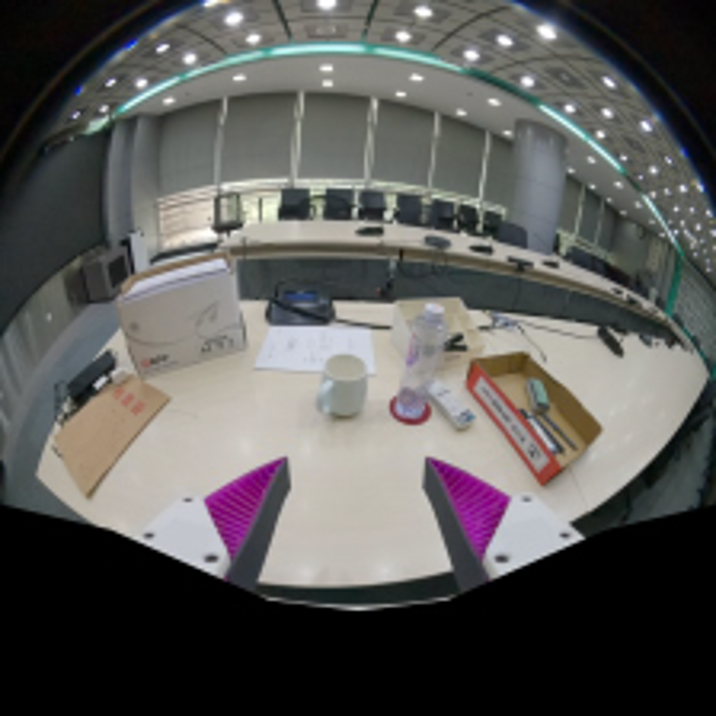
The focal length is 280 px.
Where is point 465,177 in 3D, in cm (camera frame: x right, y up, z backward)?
(234.6, 399.2, -493.9)

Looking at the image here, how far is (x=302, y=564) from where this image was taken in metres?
0.305

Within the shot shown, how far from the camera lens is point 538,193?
3175 mm

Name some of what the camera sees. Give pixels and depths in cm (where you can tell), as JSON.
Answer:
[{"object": "pale table", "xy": [225, 449], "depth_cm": 45.2}, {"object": "white box", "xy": [183, 318], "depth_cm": 55.2}, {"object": "flat brown sheet", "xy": [103, 429]}, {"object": "white mug", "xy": [346, 385], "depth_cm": 49.4}, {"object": "conference microphone", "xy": [302, 305], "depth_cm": 84.7}, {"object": "paper", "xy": [298, 350], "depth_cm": 72.0}]

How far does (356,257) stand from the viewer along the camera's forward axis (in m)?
1.879

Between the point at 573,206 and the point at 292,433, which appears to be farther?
the point at 573,206

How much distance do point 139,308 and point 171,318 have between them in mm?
89

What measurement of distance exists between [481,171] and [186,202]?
6.222 m

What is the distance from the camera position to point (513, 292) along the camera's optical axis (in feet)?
7.303

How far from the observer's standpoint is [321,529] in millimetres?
357

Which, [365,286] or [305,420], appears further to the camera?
[365,286]

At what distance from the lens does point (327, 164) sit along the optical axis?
425.3 centimetres

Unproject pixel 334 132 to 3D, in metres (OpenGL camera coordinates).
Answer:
(-0.475, 4.128, -3.871)

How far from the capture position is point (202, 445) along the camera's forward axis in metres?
0.447

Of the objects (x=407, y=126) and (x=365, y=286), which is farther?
(x=407, y=126)

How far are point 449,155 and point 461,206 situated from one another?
123.2 centimetres

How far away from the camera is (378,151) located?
4315mm

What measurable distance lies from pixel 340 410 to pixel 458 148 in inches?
254.24
